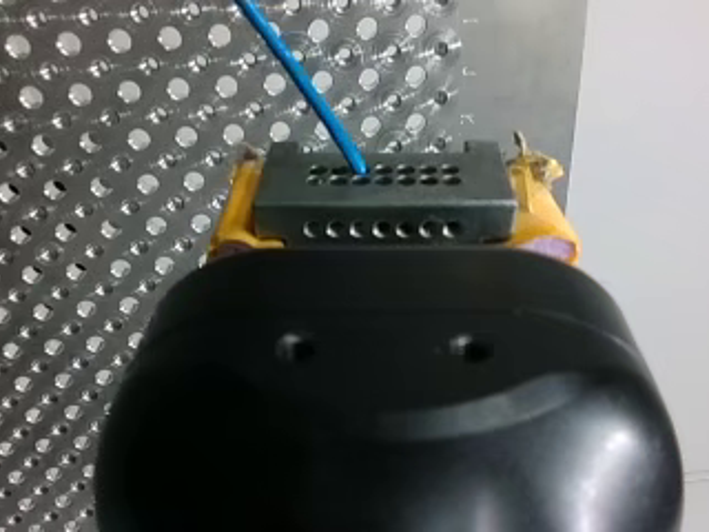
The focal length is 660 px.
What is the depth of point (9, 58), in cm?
27.0
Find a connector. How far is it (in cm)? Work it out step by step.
Pixel: (379, 193)
Opposite edges: (255, 195), (515, 195)
Size in pixels = 515 - 255 = 260 px
Physical size ≈ 4.8 cm
Depth = focal length * physical size / size in pixels = 660 * 4.8 / 260 = 12.2 cm
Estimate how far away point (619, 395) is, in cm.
7.7
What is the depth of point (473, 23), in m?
0.28
